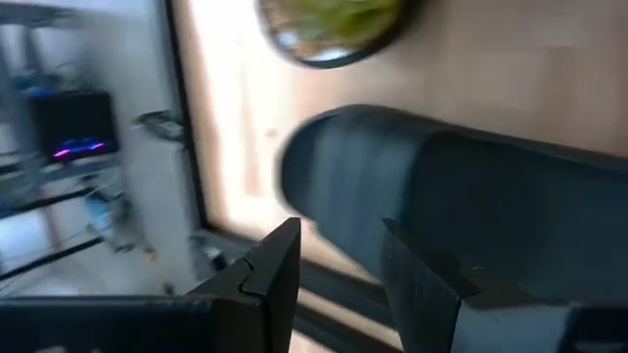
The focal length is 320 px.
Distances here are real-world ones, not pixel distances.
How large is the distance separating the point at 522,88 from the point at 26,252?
4.866m

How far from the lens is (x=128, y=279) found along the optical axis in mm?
3374

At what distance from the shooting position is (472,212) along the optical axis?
0.167 metres

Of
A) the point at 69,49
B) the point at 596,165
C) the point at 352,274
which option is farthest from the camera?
the point at 69,49

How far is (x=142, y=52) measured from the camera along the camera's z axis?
6.590ft

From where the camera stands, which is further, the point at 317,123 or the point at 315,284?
the point at 315,284

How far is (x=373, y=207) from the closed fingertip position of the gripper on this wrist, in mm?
67

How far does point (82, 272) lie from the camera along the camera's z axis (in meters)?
4.247

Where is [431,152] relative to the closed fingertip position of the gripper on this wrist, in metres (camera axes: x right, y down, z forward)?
(0.047, -0.032, 0.047)

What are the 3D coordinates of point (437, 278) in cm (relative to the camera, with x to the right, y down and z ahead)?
(2.5, 2.1, 6.5)

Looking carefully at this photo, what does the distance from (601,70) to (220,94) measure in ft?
0.946

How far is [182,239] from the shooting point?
2.388 metres

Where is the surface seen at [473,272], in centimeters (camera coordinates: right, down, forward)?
(3.4, 2.0, 6.8)

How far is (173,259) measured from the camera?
257.8cm

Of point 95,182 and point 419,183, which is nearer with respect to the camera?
point 419,183

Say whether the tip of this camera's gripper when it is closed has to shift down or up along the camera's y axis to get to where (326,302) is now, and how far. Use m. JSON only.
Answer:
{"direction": "down", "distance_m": 0.101}

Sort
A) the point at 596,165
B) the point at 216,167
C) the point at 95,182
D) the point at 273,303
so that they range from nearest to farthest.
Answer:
the point at 273,303, the point at 596,165, the point at 216,167, the point at 95,182

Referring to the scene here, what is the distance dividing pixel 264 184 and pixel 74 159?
2.795 metres

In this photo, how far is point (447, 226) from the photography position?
0.167 meters

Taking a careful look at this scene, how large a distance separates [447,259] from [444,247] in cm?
10.5

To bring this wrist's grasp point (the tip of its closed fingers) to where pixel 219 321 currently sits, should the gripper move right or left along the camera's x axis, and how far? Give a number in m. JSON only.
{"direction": "left", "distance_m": 0.022}

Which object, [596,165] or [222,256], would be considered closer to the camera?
[596,165]

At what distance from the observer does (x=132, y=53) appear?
2.073m

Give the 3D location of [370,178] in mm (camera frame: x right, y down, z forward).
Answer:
(29, 0, 172)

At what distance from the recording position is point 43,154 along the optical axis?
2.250 meters

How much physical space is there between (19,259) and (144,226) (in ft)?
6.719
